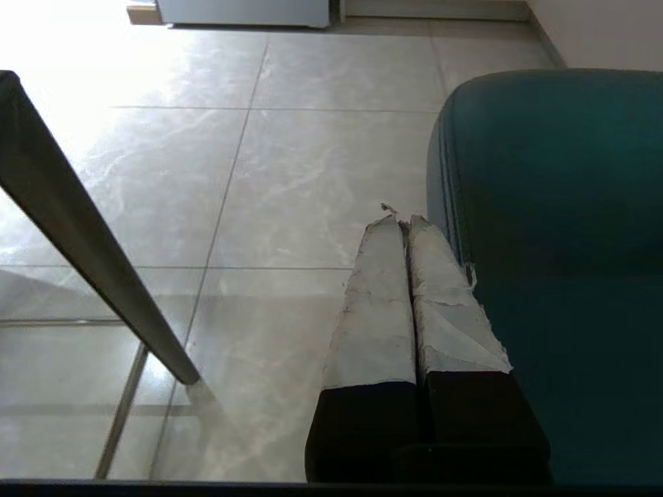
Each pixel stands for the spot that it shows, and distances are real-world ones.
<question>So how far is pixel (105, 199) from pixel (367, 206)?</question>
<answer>0.637 metres</answer>
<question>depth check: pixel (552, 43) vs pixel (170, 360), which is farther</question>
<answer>Pixel (552, 43)</answer>
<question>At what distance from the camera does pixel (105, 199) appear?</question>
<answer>1.126 metres</answer>
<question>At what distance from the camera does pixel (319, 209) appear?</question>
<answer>1.066 metres</answer>
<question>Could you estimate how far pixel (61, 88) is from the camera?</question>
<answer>1.476 metres</answer>
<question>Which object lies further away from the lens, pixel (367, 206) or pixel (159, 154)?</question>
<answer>Pixel (159, 154)</answer>
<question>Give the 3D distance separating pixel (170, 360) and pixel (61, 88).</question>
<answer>1.190 metres</answer>
